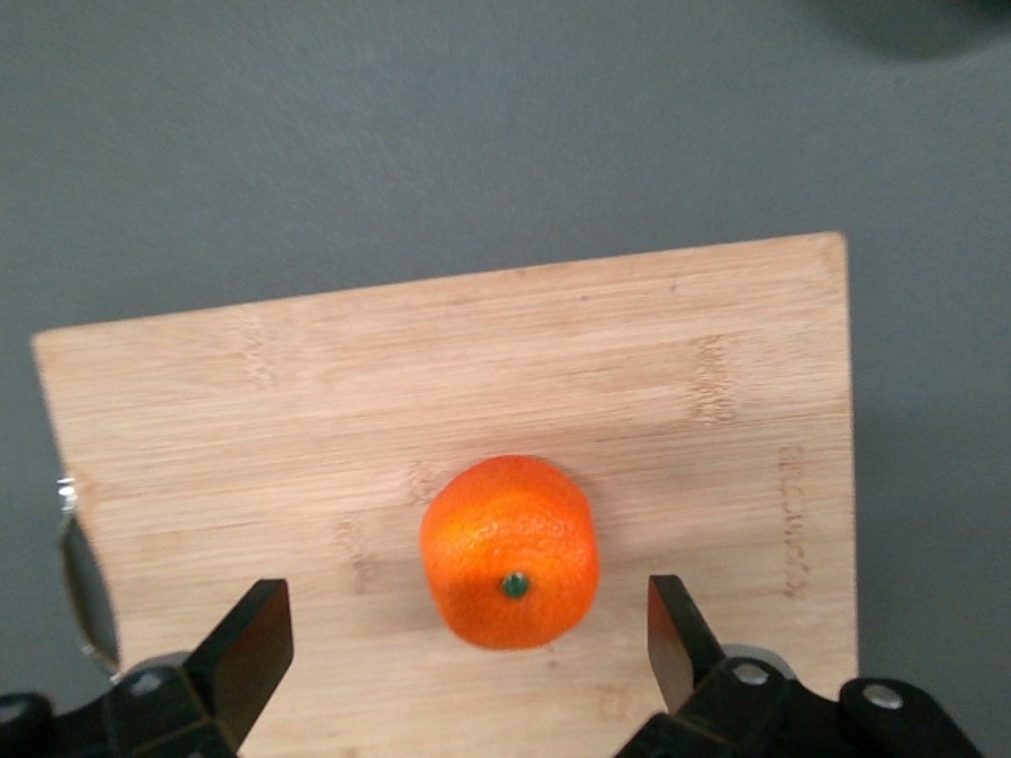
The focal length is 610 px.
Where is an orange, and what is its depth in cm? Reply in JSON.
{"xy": [511, 561], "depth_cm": 20.6}
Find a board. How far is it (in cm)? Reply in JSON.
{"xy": [275, 438], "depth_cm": 25.5}
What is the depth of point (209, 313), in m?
0.247
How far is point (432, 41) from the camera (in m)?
0.241
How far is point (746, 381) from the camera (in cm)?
24.8
